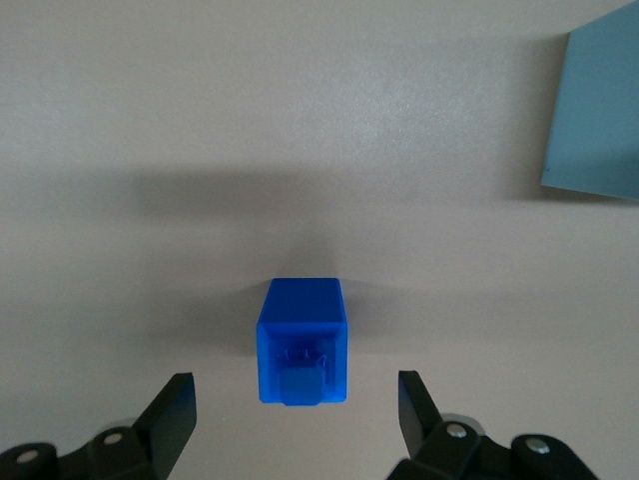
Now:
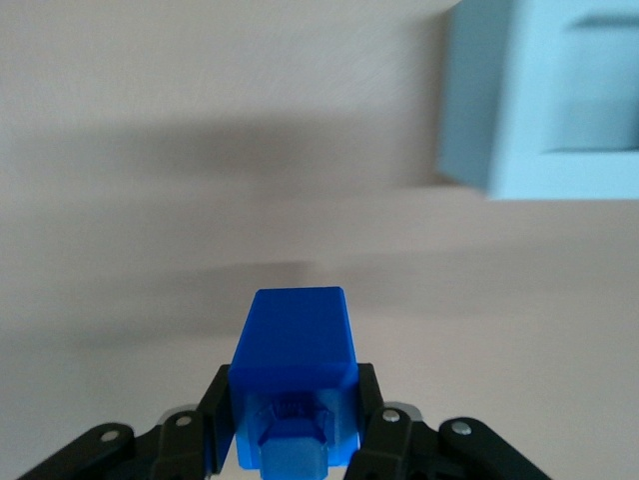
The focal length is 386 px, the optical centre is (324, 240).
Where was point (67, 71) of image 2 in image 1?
[201, 57]
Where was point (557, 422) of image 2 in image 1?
out of view
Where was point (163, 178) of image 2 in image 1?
[276, 170]
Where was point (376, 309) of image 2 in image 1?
[470, 323]
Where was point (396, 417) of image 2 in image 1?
on the gripper
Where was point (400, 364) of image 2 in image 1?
[487, 385]
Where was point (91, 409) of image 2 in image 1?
hidden
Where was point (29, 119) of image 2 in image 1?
[154, 101]
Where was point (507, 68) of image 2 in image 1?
out of view
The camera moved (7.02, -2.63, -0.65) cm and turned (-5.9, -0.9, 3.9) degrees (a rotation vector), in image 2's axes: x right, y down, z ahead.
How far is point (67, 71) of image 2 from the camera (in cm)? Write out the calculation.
Match in image 1: (201, 57)
Lens distortion: small
With the camera's turn undone = (201, 57) rotated by (5.9, 0.9, -3.9) degrees = (187, 16)
Shift in x = 187 - 67 = 120 px
Pixels from centre = 187 - 324 = -137 px
Depth = (focal length * move right - pixels from centre * move ahead) / shift = (386 * 7.02 - (-137) * (-0.65)) / 120 = (2709.72 - 89.05) / 120 = 2620.67 / 120 = 21.8 cm
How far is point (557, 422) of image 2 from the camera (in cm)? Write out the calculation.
Match in image 1: out of view, so can't triangulate
Depth ~ 31.3 cm
